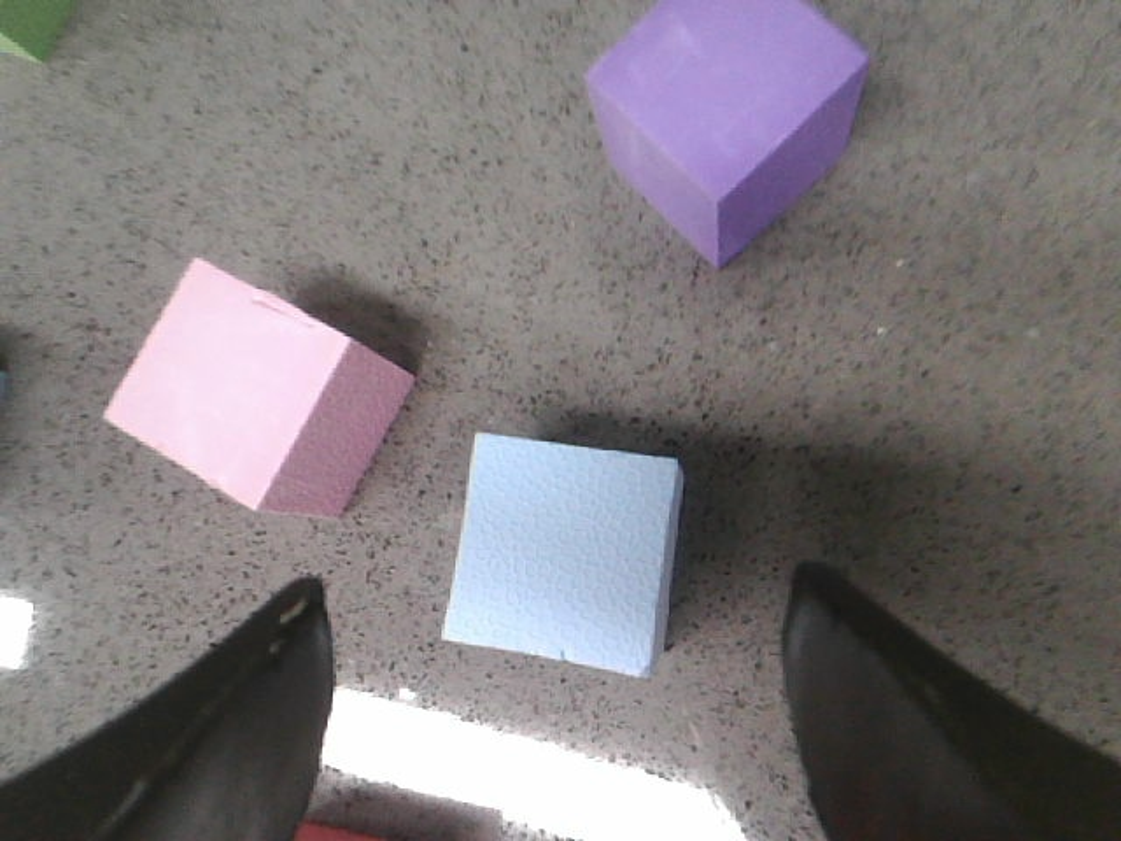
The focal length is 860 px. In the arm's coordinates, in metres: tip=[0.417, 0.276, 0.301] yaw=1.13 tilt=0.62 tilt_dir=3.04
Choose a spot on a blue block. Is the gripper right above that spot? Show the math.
Blue block: at (570, 526)
Going straight down, the gripper lands at: (699, 612)
Error right in the image ≈ -0.028 m
Error up in the image ≈ 0.024 m
Image right, in the arm's axes = (cos(yaw), sin(yaw)) = (cos(1.13), sin(1.13)) = (0.427, 0.904)
Image up, in the arm's axes = (-sin(yaw), cos(yaw)) = (-0.904, 0.427)
Move = error right × image right + error up × image up = -0.028 × (0.427, 0.904) + 0.024 × (-0.904, 0.427) = (-0.034, -0.015) m
New position = tip + move = (0.417, 0.276) + (-0.034, -0.015) = (0.383, 0.261) m
Distance to move = √((-0.034)² + (-0.015)²) = 0.037 m
Lined up (within 0.02 m)? 0.037 ≥ 0.02, so no
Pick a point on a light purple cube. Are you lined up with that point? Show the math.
Light purple cube: at (726, 100)
Going straight down, the gripper lands at: (699, 612)
Error right in the image ≈ 0.021 m
Error up in the image ≈ 0.147 m
Image right, in the arm's axes = (cos(yaw), sin(yaw)) = (cos(1.13), sin(1.13)) = (0.427, 0.904)
Image up, in the arm's axes = (-sin(yaw), cos(yaw)) = (-0.904, 0.427)
Move = error right × image right + error up × image up = 0.021 × (0.427, 0.904) + 0.147 × (-0.904, 0.427) = (-0.124, 0.082) m
New position = tip + move = (0.417, 0.276) + (-0.124, 0.082) = (0.293, 0.358) m
Distance to move = √((-0.124)² + 0.082²) = 0.149 m
Lined up (within 0.02 m)? 0.149 ≥ 0.02, so no
